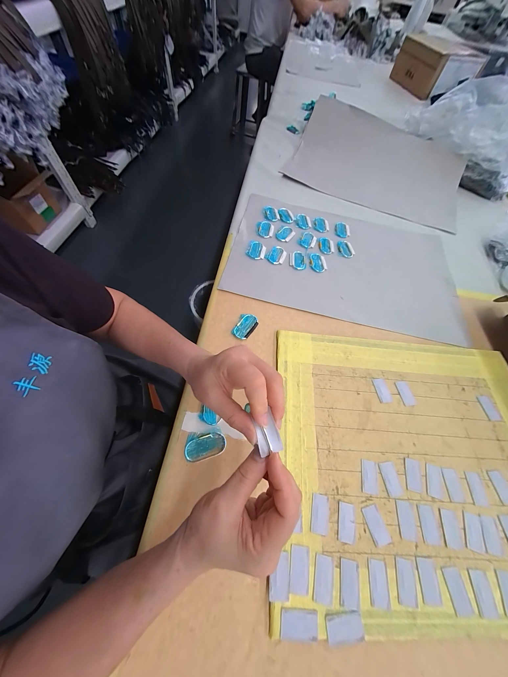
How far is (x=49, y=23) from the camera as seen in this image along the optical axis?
1.020m

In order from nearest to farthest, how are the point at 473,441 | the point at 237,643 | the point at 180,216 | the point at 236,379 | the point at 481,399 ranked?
the point at 236,379 → the point at 237,643 → the point at 473,441 → the point at 481,399 → the point at 180,216

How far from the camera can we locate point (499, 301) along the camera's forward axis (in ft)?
1.585

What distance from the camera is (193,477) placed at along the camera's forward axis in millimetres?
299

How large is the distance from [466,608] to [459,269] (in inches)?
28.14

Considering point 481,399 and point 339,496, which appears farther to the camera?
point 481,399

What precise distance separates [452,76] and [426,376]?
1.540 meters

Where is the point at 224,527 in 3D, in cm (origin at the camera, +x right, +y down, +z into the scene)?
(-2.4, 15.9, 18.3)

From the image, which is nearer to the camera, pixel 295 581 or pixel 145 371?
pixel 295 581

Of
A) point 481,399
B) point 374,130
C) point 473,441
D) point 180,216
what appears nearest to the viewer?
point 473,441

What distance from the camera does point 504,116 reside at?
672 mm

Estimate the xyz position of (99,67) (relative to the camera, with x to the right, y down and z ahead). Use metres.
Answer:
(-0.853, -1.491, 1.197)

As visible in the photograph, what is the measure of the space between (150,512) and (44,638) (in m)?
0.111

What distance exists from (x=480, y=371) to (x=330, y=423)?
0.328 m

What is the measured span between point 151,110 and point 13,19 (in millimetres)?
1289

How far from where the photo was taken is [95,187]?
139.9 centimetres

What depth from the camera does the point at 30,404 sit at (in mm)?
190

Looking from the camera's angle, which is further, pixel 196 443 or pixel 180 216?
pixel 180 216

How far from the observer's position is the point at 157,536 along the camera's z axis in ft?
0.879

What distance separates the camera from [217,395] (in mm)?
224

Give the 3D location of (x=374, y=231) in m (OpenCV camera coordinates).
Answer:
(0.340, -0.303, 0.614)

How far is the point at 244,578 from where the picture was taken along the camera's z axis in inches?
10.25

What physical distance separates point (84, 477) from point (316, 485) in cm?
28.5
